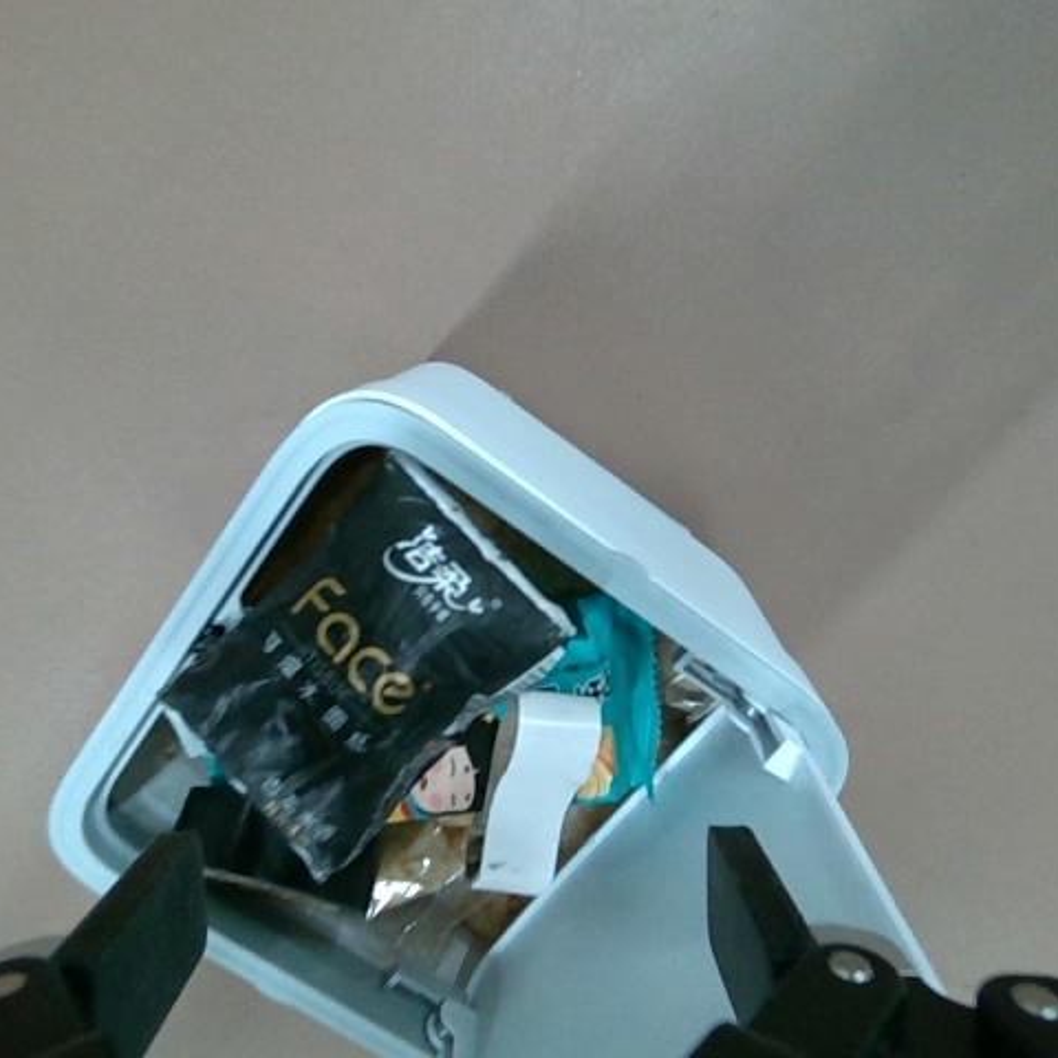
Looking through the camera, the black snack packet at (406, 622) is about 188mm away.
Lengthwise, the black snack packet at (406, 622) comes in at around 80mm.
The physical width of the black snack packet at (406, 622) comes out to 49mm.
